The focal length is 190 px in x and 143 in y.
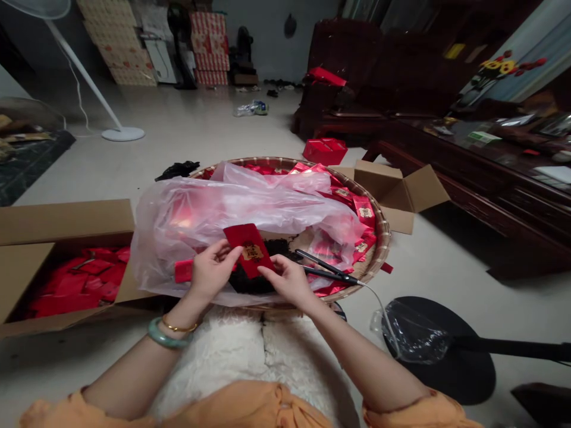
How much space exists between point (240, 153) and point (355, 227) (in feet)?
5.534

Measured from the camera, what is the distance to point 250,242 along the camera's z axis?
1.041 feet

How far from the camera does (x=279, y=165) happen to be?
749 mm

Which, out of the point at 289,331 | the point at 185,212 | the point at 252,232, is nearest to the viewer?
the point at 252,232

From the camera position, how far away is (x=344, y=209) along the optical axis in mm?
472

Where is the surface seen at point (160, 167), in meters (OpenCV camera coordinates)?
(-1.001, -0.495, 1.417)

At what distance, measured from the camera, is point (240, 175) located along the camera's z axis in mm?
482

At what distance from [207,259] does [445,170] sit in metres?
1.507

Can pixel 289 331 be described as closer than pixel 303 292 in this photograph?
No

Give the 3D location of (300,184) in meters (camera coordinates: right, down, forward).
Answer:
(0.045, -0.115, 0.556)

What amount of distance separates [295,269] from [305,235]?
23.4 centimetres

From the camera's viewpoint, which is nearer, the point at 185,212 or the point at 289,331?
the point at 185,212

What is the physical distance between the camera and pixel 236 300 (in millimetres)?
345

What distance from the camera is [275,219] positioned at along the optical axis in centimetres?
39.6

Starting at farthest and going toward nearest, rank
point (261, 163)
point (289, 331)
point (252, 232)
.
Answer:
point (261, 163), point (289, 331), point (252, 232)

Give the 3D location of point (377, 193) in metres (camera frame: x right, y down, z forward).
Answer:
(0.563, -0.168, 1.192)

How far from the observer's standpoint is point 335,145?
5.451 feet

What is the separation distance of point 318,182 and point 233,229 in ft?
1.192

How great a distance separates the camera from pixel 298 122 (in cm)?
202.7

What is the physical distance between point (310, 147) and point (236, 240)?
154.4 cm

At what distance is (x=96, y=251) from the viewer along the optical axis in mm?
616

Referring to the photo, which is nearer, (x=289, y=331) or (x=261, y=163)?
(x=289, y=331)

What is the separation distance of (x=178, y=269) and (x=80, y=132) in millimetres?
2245
